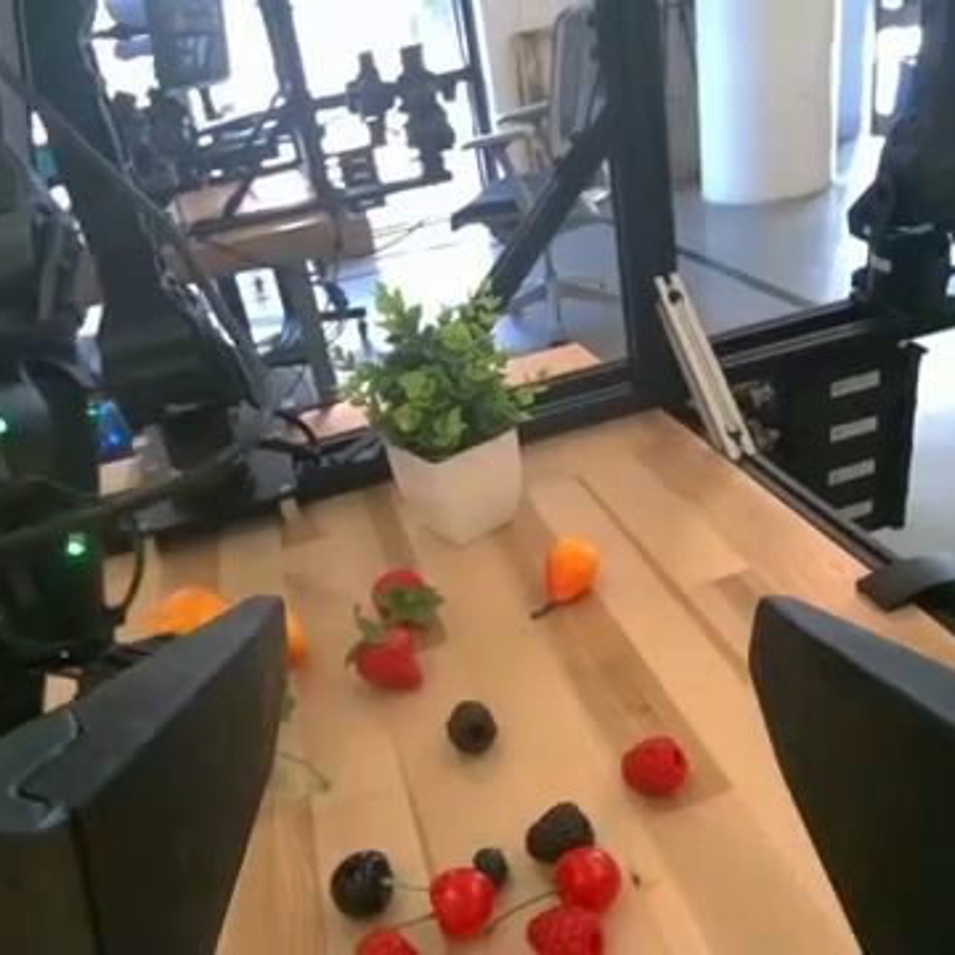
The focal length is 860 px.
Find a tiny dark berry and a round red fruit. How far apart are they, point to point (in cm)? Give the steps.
Tiny dark berry: pixel (489, 860), depth ~ 33.7 cm
Round red fruit: pixel (590, 874), depth ~ 31.3 cm
Difference in the image plane ~ 3.6 cm
Depth difference = 33.7 - 31.3 = 2.4 cm
Straight-line distance = sqrt(difference in the image plane**2 + depth difference**2) = sqrt(3.6**2 + 2.4**2) = 4.3 cm
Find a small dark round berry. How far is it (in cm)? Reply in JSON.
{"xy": [359, 884], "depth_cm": 32.9}
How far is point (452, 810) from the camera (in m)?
0.38
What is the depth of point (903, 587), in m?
0.44
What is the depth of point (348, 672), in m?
0.47
